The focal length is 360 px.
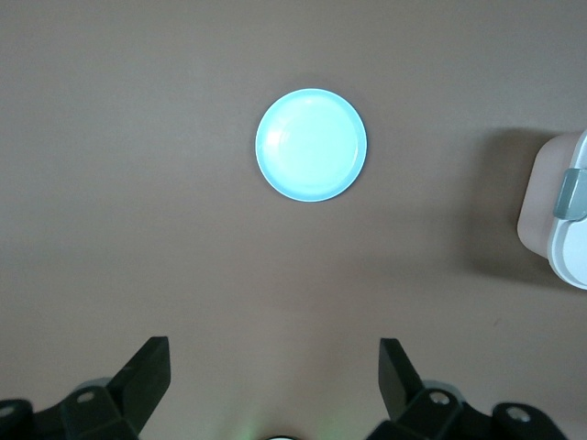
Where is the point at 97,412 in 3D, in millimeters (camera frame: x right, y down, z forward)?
(-55, 52, 98)

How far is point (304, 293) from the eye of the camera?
0.650 meters

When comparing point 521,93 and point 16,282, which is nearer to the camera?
point 521,93

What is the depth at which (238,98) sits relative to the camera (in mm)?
602

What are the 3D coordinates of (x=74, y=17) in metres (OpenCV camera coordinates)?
(-0.376, -0.350, 0.599)

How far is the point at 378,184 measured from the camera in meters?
0.609

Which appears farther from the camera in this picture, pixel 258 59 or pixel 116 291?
pixel 116 291

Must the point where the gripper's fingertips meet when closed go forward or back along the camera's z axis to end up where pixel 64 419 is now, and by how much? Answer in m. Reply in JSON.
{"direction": "back", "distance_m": 0.068}

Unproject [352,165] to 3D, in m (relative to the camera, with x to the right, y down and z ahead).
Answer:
(0.094, -0.098, 0.596)

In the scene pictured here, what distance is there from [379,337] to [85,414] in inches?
24.25

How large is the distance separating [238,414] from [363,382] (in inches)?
10.05

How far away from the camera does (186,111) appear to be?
0.611 meters

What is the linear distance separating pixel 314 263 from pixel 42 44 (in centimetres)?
60.6

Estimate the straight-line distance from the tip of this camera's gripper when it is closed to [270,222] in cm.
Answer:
47.5

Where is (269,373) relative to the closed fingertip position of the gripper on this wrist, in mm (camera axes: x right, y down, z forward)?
(-42, 225, 517)

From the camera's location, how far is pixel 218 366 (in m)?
0.686

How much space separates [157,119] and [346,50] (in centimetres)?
34.2

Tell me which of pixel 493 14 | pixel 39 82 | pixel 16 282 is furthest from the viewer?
pixel 16 282

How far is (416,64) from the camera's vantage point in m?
0.573

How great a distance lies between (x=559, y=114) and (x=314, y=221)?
0.435 metres

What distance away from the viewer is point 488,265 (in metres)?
0.618

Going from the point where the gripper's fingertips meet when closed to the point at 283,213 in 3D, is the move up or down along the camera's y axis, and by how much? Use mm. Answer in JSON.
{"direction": "up", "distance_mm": 81}

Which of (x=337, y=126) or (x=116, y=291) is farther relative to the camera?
(x=116, y=291)

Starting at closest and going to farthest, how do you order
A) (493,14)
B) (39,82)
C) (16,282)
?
(493,14), (39,82), (16,282)

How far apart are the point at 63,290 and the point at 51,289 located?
0.024 m

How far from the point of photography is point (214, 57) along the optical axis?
1.948ft

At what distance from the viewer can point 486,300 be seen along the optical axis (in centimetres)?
62.9
